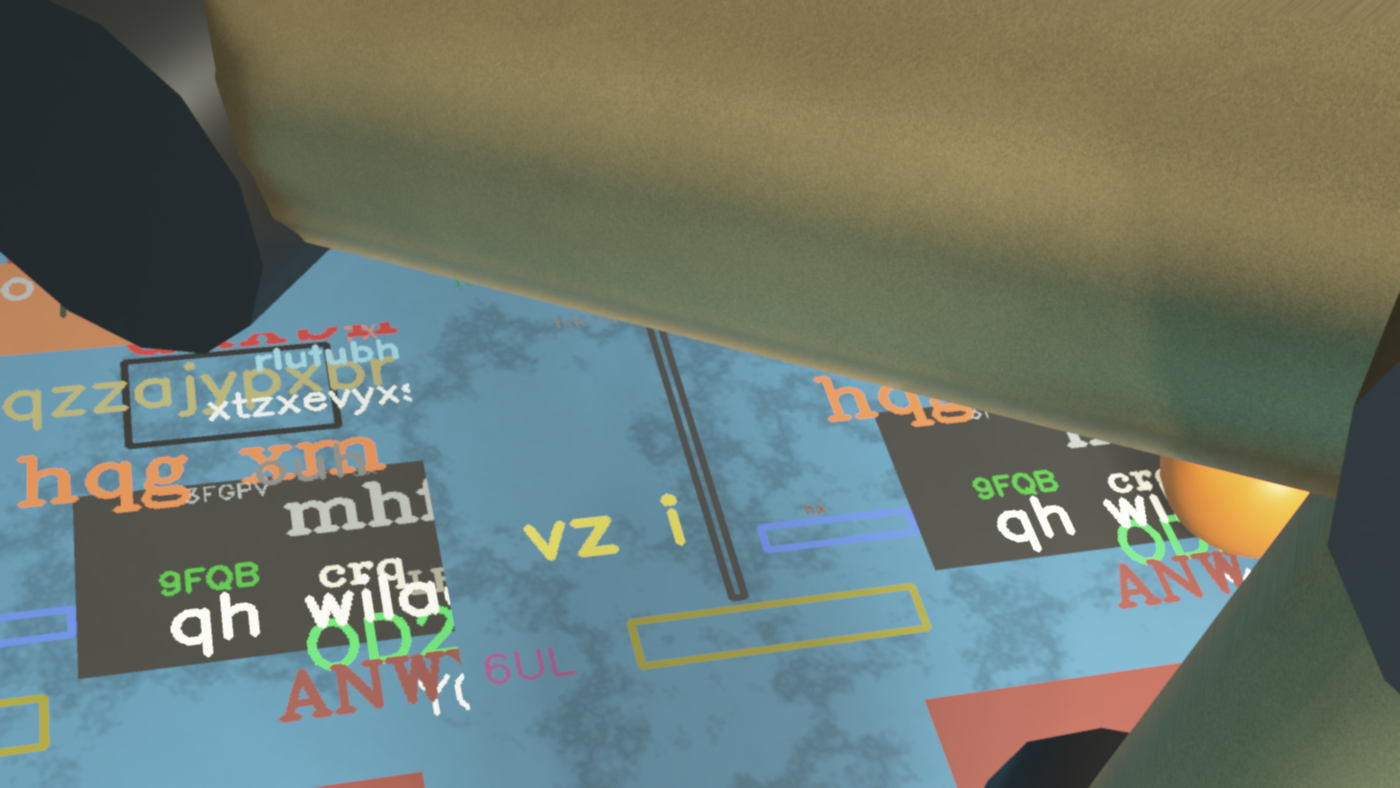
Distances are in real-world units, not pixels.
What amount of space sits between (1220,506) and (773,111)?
426 millimetres

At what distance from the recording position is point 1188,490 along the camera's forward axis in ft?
2.288

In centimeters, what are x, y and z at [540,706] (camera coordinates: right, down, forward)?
(-5.3, 10.4, 64.5)

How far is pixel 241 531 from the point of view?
68.1 centimetres

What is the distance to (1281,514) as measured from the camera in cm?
68.4

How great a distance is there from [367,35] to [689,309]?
0.093 m

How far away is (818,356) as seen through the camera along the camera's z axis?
13.04 inches

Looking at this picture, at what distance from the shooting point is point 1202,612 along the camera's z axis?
704mm

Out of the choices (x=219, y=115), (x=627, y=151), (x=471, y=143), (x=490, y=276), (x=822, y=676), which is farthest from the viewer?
(x=822, y=676)

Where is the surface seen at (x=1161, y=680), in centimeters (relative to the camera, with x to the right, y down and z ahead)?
(16.2, 10.0, 68.1)

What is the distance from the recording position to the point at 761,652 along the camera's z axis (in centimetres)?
67.0

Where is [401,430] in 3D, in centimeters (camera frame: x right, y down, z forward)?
(-11.1, 1.4, 72.1)

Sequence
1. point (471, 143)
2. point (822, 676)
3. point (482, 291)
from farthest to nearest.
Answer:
point (482, 291)
point (822, 676)
point (471, 143)

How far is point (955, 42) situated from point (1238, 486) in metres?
0.429

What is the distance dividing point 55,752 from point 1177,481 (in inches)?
15.53

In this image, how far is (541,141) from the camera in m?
0.345

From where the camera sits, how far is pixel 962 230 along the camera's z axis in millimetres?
285

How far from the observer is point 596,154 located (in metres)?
0.336

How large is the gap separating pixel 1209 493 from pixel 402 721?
0.292m

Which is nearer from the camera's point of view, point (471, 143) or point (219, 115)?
point (471, 143)

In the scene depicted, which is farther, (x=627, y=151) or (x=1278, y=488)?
(x=1278, y=488)

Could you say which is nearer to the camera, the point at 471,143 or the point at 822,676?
the point at 471,143

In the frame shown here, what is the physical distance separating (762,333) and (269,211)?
145 mm
